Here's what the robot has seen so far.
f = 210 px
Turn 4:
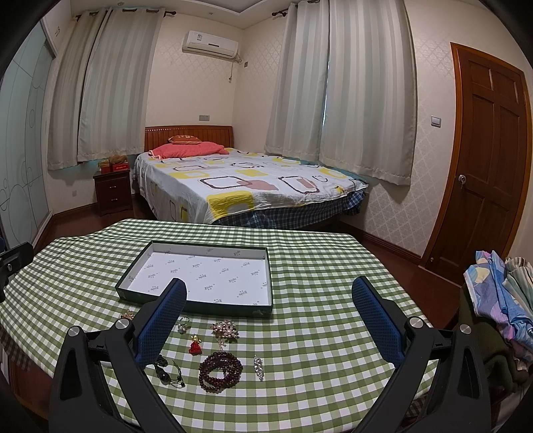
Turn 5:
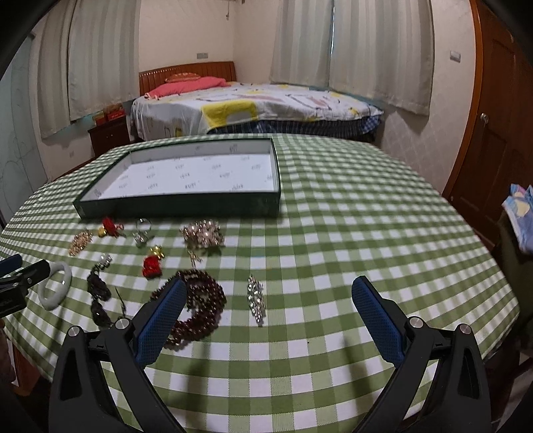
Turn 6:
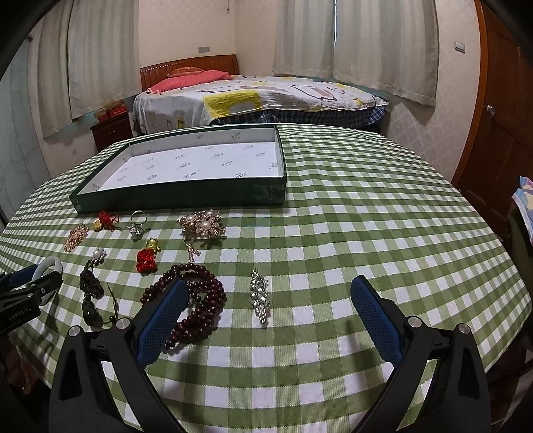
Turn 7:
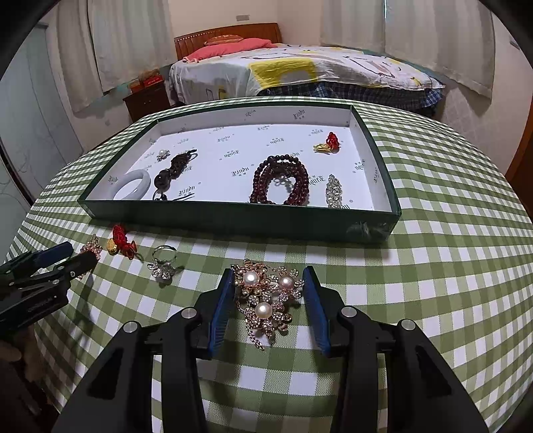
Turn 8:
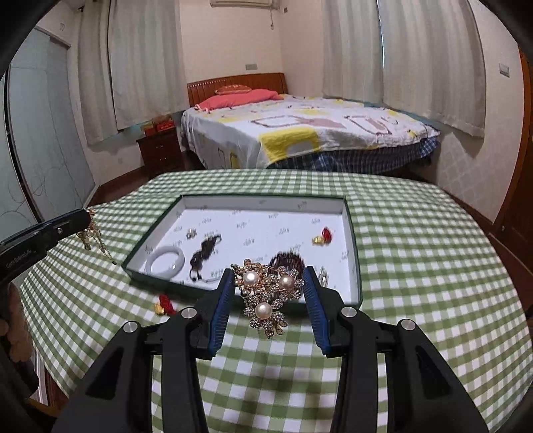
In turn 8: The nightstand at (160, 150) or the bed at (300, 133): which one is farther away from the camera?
the nightstand
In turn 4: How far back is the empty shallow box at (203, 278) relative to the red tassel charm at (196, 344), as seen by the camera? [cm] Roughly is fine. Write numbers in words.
eighteen centimetres
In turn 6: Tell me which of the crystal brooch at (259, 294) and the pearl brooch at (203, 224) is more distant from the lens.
the pearl brooch
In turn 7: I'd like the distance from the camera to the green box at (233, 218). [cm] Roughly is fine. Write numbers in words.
fourteen centimetres
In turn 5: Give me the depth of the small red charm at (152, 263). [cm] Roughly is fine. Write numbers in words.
seventeen centimetres
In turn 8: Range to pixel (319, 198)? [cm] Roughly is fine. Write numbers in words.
thirty-six centimetres
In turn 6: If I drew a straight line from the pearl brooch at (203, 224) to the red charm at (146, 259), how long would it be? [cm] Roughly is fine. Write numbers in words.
six centimetres
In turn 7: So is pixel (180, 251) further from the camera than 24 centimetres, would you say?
no
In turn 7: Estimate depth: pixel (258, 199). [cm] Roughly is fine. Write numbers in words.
seventeen centimetres
